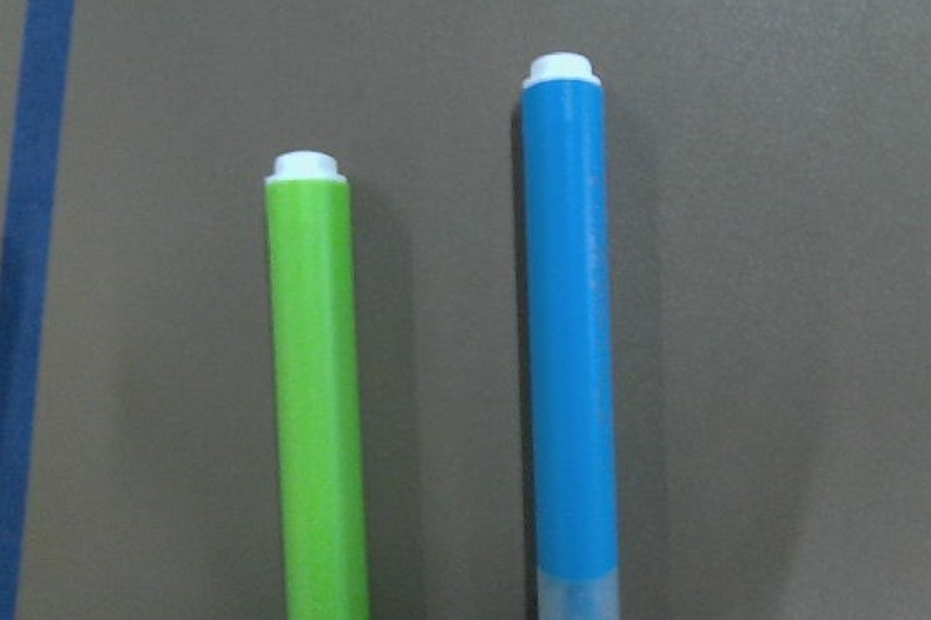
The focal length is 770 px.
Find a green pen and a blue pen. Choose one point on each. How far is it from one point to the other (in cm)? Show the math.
Green pen: at (310, 239), depth ≈ 14.4 cm
Blue pen: at (562, 89), depth ≈ 14.4 cm
Gap in the image plane ≈ 5.5 cm
Depth gap = 14.4 - 14.4 = 0.0 cm
Distance = sqrt(gap in the image plane^2 + depth gap^2) = sqrt(5.5^2 + 0.0^2) = 5.5 cm
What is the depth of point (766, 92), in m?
0.156
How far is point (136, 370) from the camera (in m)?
0.157
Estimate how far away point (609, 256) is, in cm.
15.6
